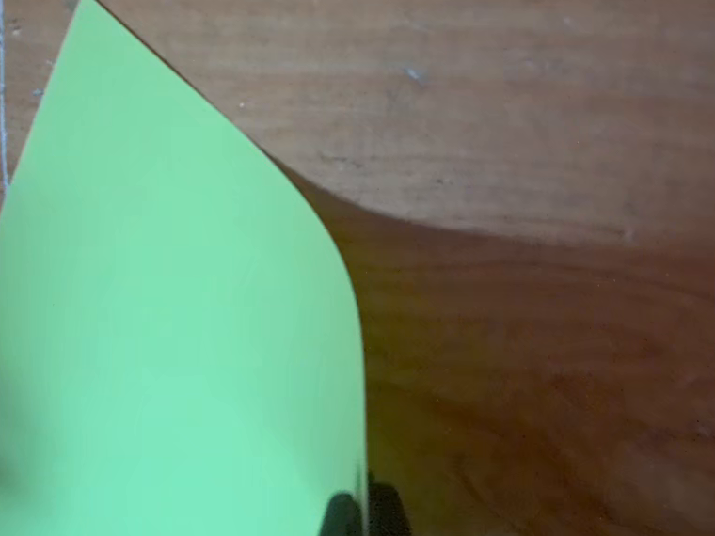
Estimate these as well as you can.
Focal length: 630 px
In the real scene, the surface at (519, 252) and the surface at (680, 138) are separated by 1 in, point to point.
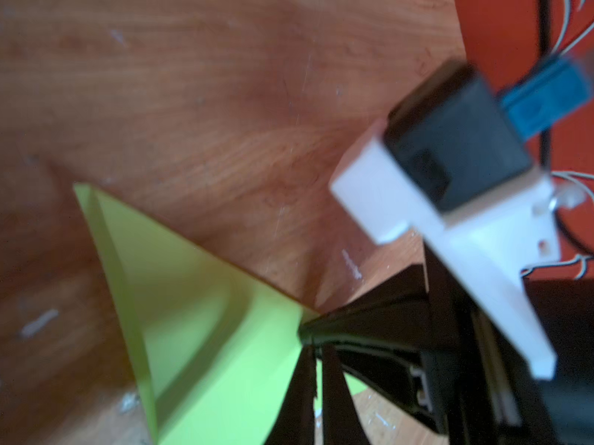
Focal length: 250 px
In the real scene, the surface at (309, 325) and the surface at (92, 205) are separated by 5 in, point to point.
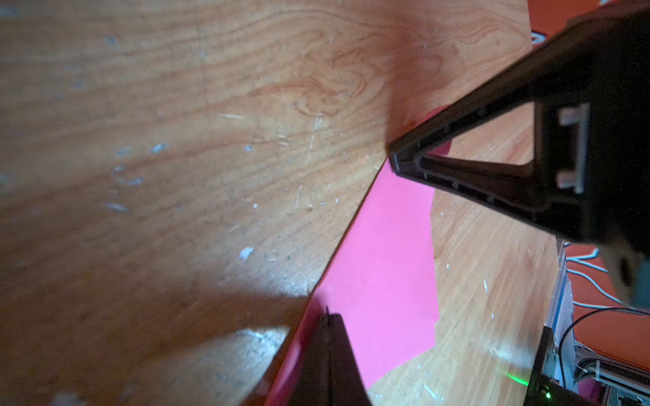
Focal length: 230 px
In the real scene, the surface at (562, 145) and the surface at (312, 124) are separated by 4 in, point to point.
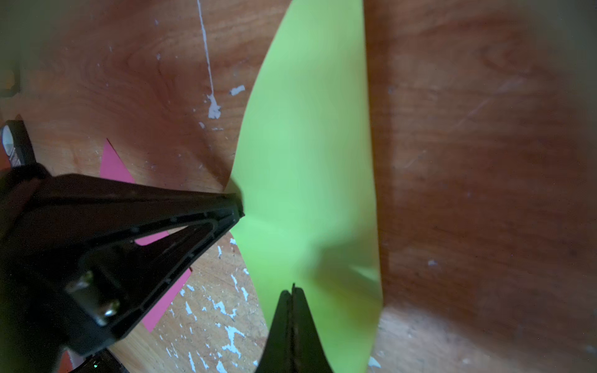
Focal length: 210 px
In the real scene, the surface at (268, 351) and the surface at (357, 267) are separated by 2 in, point to point.
